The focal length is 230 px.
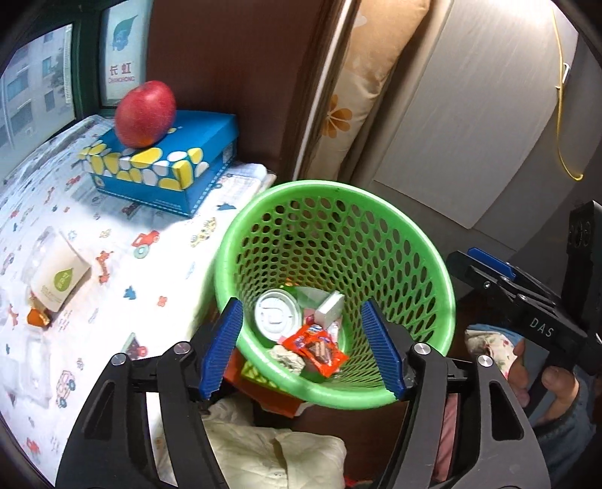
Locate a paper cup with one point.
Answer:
(58, 271)

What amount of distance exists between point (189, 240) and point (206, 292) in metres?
0.076

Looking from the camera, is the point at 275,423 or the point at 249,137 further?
the point at 275,423

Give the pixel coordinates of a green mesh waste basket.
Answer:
[414, 241]

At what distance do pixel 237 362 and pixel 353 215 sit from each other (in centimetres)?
36.3

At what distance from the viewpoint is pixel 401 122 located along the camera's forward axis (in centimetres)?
45.9

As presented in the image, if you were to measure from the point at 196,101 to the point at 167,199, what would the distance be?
0.602 ft

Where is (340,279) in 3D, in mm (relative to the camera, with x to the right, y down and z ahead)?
(69, 66, 414)

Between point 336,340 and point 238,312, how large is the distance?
0.345 m

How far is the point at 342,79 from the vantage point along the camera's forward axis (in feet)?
1.577

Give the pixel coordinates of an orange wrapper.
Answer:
(38, 318)

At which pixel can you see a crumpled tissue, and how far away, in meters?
(288, 357), 0.330 meters

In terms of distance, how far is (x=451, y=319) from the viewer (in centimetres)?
20.9

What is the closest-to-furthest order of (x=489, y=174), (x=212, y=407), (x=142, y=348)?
(x=142, y=348), (x=212, y=407), (x=489, y=174)

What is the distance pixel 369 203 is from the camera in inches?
12.33

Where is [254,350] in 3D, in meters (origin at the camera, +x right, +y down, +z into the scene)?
(-0.035, 0.077, 0.153)

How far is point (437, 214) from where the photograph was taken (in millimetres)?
598

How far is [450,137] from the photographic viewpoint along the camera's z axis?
0.431 metres

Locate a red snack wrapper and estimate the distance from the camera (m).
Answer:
[315, 350], 0.344 m

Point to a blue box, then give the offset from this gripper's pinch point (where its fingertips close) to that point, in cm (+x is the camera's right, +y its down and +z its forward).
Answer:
(166, 166), offset (-14.6, -11.8, 7.8)

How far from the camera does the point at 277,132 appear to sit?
326mm

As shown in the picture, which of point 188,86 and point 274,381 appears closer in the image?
point 274,381

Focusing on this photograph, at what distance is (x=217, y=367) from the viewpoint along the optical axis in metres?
0.075
